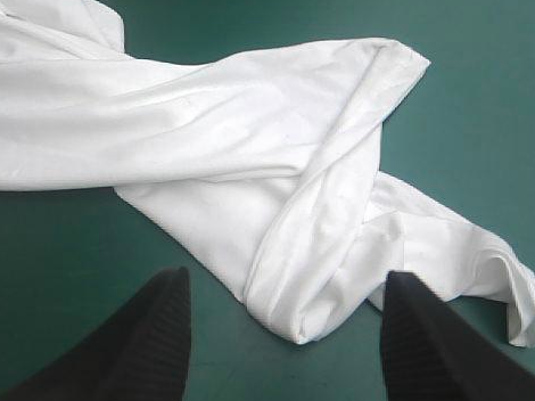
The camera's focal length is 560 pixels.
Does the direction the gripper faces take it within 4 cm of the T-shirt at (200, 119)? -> no
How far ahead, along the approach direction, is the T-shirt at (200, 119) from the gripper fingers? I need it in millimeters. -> 287 mm
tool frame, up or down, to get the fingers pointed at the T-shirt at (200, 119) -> down
